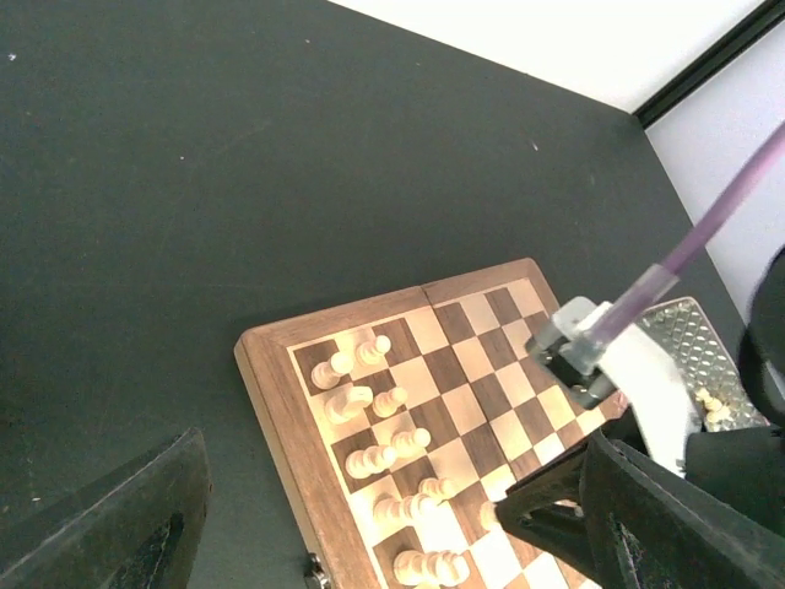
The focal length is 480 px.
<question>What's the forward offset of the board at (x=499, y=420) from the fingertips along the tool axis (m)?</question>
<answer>0.206 m.</answer>
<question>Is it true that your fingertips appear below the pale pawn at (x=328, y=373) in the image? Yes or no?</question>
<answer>Yes.</answer>
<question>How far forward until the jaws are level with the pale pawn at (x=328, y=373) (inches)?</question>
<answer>6.5 in.</answer>
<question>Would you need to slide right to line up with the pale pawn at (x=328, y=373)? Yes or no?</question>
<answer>No.</answer>
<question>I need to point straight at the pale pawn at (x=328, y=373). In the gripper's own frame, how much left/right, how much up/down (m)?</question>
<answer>0.042 m to the left / 0.092 m down.</answer>
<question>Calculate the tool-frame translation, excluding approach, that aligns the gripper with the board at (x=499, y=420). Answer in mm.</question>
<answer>73 mm to the right / 160 mm down.</answer>
